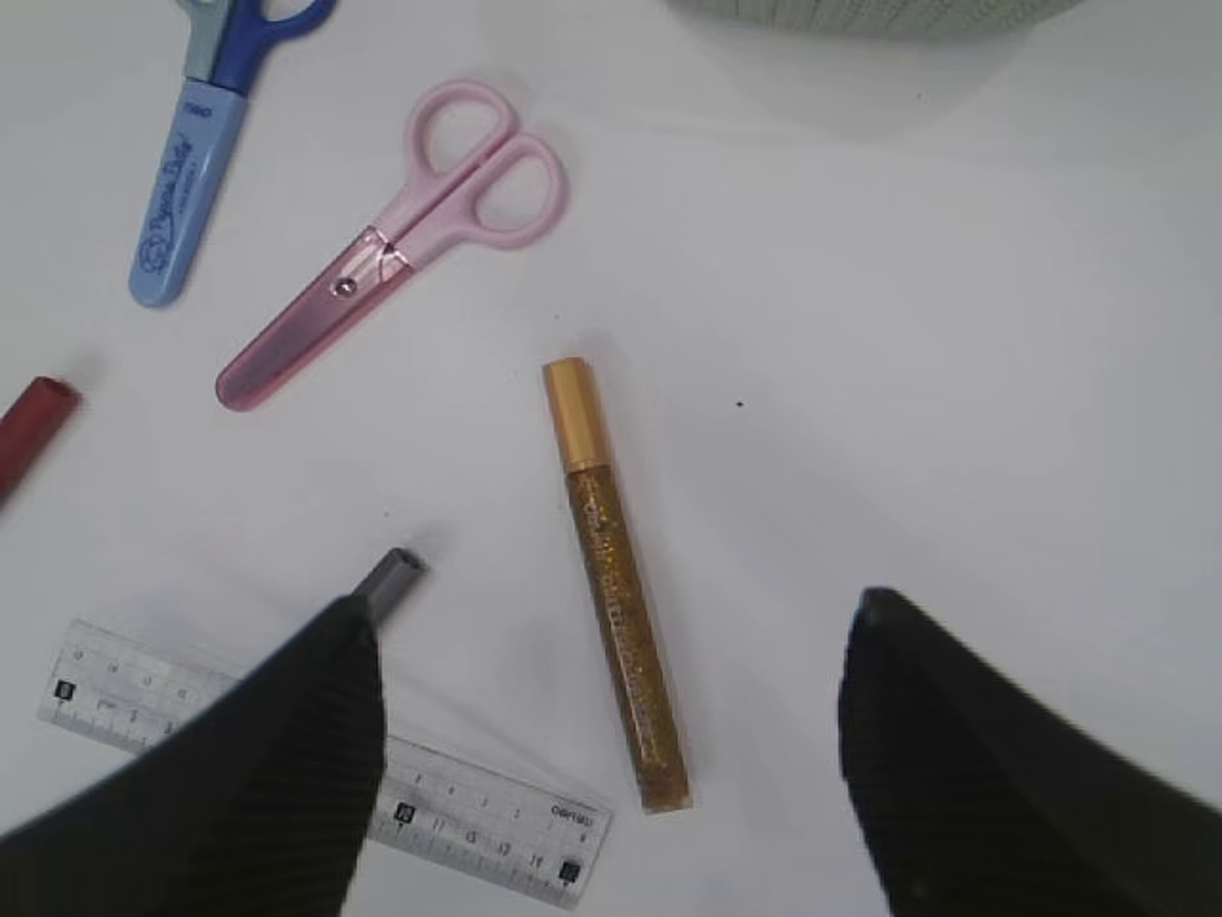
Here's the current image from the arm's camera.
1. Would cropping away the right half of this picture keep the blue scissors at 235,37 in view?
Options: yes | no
yes
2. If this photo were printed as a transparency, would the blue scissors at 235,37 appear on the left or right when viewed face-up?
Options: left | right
left
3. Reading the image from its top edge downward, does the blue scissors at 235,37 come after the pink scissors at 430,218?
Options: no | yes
no
